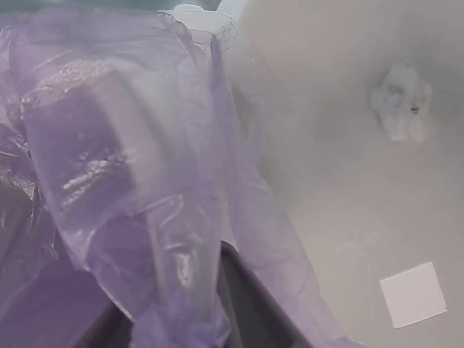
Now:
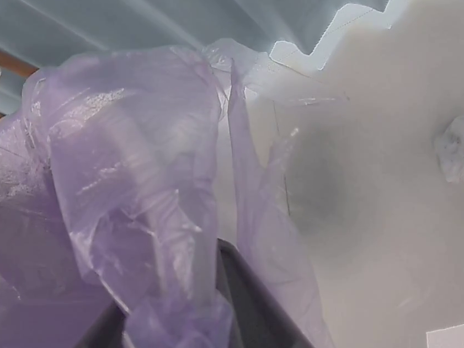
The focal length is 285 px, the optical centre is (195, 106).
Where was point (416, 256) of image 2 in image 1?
[368, 229]
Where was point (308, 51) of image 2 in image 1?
[212, 8]
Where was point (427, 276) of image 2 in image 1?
[385, 251]
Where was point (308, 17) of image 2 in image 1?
out of view
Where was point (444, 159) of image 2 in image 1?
[386, 114]
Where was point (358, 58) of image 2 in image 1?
[271, 13]
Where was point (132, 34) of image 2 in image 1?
[4, 12]
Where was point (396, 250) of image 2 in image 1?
[344, 226]
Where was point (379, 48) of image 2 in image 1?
out of view
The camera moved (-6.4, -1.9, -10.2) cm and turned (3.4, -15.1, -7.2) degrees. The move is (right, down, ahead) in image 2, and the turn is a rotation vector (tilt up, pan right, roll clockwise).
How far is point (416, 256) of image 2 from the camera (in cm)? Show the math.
In image 1: (368, 229)
Lens distortion: too large to triangulate
Estimated depth ≈ 37.7 cm
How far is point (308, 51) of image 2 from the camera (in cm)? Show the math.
In image 1: (212, 8)
Lens distortion: too large to triangulate
Estimated depth ≈ 70.4 cm
